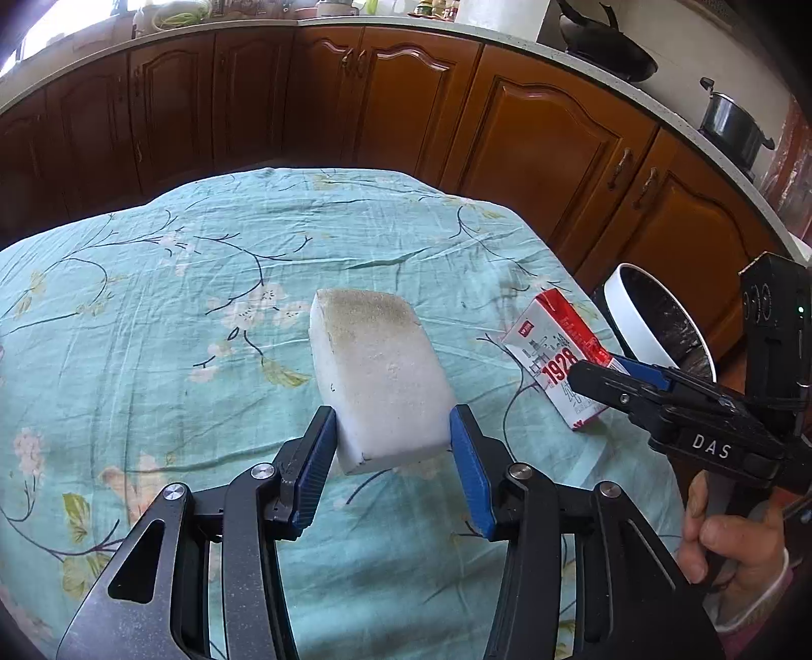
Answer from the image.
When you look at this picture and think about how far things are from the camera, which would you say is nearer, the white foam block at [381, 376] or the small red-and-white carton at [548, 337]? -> The white foam block.
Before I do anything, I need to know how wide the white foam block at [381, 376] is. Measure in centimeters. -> 5.2 cm.
